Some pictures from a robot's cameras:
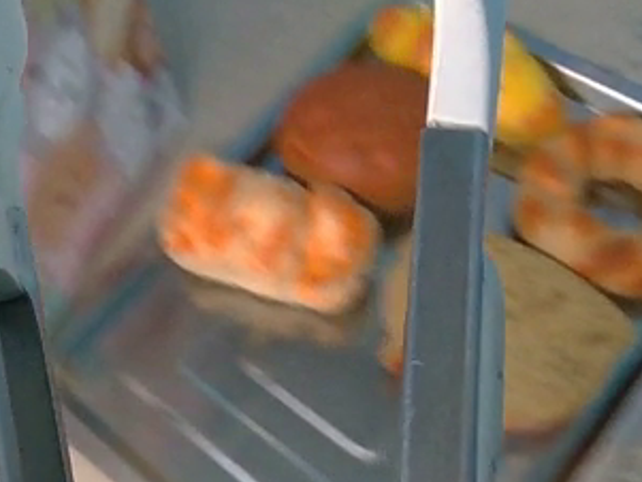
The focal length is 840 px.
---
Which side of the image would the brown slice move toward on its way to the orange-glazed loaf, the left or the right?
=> Left.
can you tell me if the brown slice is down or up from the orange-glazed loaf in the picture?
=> Down.
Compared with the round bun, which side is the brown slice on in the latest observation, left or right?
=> Right.
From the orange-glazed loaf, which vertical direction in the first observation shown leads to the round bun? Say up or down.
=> Up.
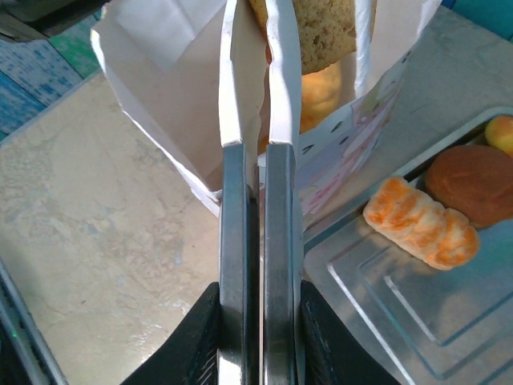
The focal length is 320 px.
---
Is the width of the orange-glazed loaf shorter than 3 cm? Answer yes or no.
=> No.
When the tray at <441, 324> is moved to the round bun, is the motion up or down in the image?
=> Up.
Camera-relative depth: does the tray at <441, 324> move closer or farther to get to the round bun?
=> Closer.
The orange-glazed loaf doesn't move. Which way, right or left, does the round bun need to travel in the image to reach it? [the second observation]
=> Right.
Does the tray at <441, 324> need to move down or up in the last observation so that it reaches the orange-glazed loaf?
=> Up.
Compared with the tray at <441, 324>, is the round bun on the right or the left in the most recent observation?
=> Left.
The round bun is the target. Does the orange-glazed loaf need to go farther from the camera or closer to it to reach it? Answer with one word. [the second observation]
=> Closer.
